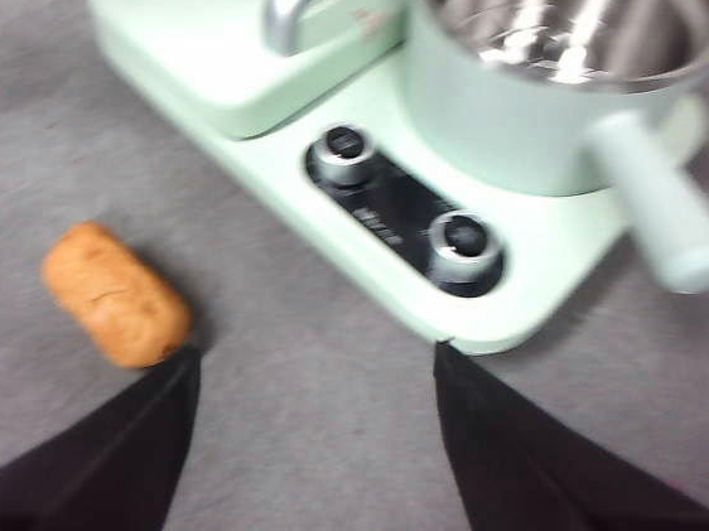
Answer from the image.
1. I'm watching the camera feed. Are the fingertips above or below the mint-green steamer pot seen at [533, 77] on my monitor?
Below
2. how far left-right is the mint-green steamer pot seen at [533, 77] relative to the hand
Right 0.100 m
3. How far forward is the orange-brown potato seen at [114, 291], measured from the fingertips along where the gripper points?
About 0.160 m
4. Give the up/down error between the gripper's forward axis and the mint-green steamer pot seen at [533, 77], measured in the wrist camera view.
Up 0.041 m
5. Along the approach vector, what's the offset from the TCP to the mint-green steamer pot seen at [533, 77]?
About 0.167 m
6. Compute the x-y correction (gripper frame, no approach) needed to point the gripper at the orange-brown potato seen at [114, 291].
Left 0.105 m, down 0.067 m
